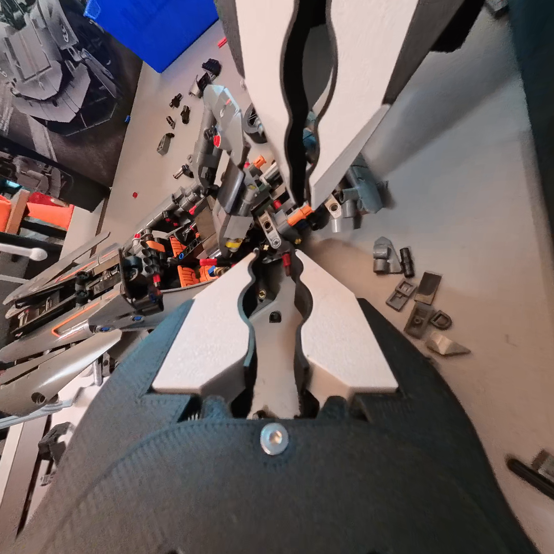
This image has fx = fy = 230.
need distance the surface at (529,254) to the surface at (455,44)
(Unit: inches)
3.6 inches.
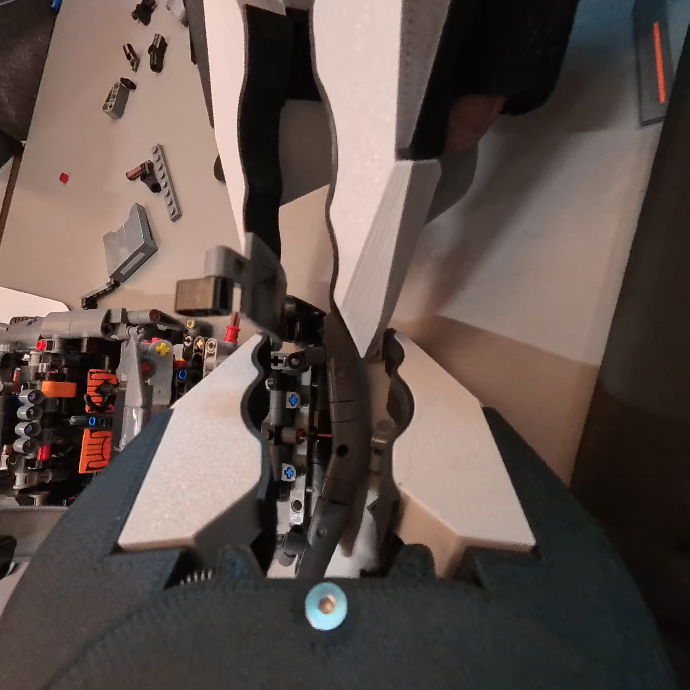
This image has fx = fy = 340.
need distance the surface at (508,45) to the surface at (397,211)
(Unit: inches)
1.6 inches.
